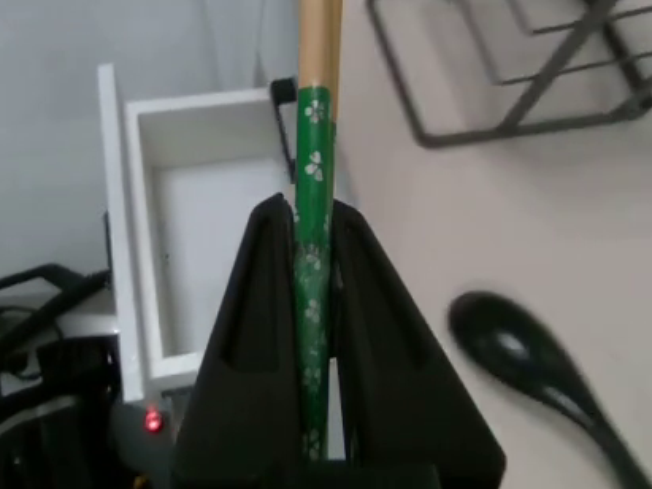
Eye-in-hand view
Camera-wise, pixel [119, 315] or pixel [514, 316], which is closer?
pixel [514, 316]
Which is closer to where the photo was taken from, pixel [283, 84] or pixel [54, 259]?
pixel [283, 84]
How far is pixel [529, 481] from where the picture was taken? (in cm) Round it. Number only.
24
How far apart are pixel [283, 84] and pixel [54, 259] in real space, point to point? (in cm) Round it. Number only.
77
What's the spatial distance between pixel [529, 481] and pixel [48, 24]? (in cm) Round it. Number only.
137
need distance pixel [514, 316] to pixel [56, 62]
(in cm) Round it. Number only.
124
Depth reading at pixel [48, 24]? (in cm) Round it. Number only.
117
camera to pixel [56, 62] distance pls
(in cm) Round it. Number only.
113
